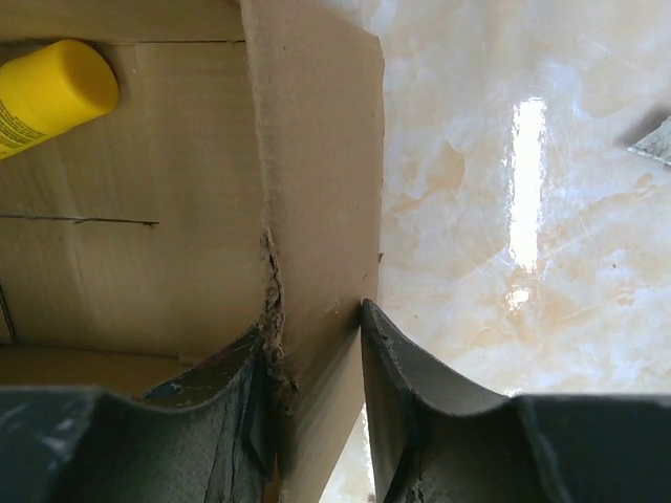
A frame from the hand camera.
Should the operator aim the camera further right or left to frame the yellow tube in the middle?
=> left
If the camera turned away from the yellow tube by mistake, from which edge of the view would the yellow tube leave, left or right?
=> left
